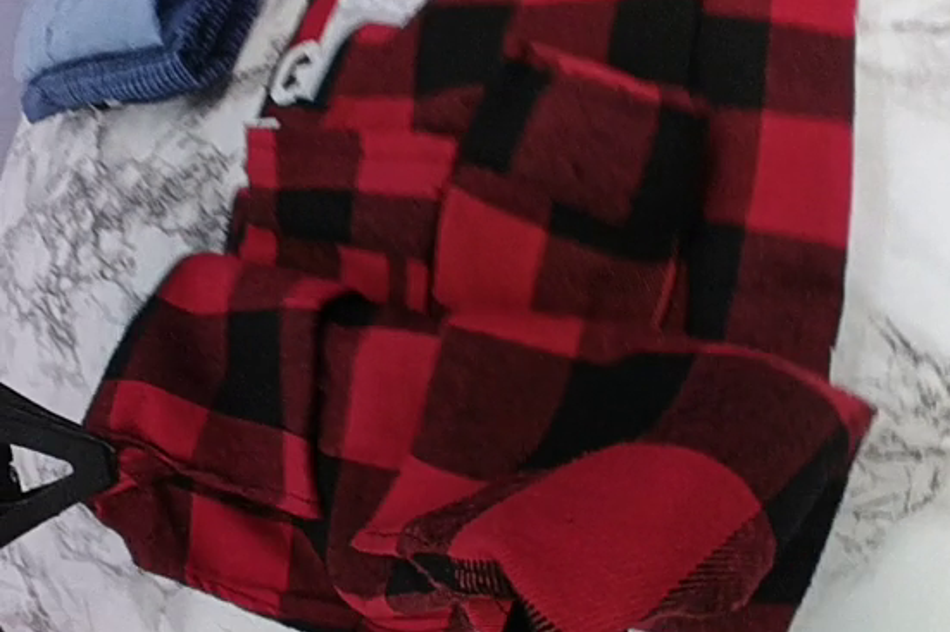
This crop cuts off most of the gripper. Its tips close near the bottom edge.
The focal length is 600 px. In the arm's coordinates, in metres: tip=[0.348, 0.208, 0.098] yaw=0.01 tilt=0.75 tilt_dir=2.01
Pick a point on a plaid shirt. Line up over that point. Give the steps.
Plaid shirt: pixel (599, 143)
Spot straight below the gripper: (644, 542)
Offset right in the image ≈ 0.001 m
Offset up in the image ≈ 0.111 m
Image right, in the arm's axes = (cos(yaw), sin(yaw)) = (cos(0.01), sin(0.01)) = (1.000, 0.010)
Image up, in the arm's axes = (-sin(yaw), cos(yaw)) = (-0.010, 1.000)
Move = offset right × image right + offset up × image up = 0.001 × (1.000, 0.010) + 0.111 × (-0.010, 1.000) = (0.000, 0.111) m
Goal = tip + move = (0.348, 0.208) + (0.000, 0.111) = (0.348, 0.319) m
Distance to move = √(0.000² + 0.111²) = 0.111 m
Lined up before the move (within 0.02 m)? 0.111 ≥ 0.02, so no
